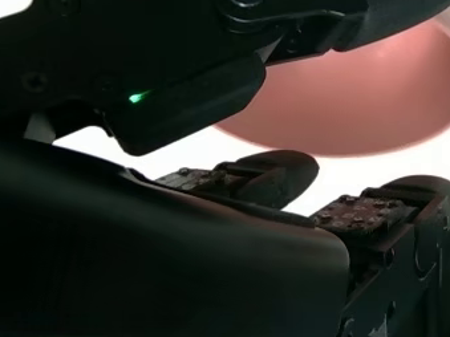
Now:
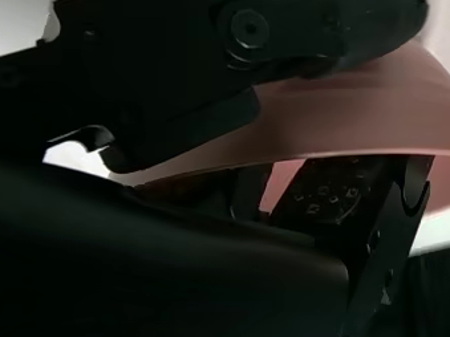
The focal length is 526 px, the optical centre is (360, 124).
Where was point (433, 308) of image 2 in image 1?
[446, 295]
